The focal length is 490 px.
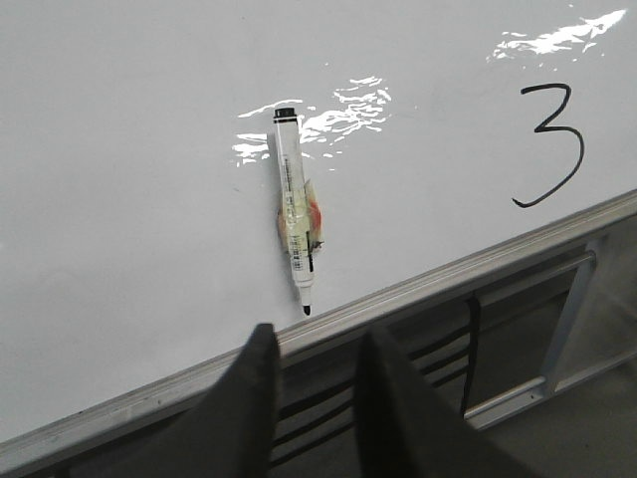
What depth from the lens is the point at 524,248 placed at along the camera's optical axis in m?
0.379

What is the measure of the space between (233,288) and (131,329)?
69 mm

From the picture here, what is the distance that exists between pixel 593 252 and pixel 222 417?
0.513 m

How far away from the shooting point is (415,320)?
450 millimetres

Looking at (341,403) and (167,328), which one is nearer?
(167,328)

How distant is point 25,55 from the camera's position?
28.9cm

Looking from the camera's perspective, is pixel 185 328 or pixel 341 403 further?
pixel 341 403

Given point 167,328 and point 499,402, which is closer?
point 167,328

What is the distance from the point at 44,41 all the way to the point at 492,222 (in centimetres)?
32.1

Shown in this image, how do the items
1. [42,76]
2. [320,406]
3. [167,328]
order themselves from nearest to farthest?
1. [42,76]
2. [167,328]
3. [320,406]

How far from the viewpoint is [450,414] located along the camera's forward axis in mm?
78

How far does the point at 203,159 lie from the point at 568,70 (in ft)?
0.905

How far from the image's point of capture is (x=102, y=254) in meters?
0.311

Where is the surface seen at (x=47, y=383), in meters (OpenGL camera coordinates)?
(-0.172, -0.104, -0.313)

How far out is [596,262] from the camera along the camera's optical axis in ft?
1.670

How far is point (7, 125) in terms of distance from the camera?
11.48 inches

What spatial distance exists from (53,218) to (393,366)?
0.273 meters

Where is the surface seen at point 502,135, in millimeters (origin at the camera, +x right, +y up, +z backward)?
(135, 61, -364)

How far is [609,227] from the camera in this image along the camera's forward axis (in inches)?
15.70

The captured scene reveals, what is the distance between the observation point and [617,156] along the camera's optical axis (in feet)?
1.278

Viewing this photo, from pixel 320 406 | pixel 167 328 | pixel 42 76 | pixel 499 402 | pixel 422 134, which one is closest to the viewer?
pixel 42 76

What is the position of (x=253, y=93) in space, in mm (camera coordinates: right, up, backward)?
(-43, 82, -320)

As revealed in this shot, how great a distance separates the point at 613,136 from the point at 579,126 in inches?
1.26
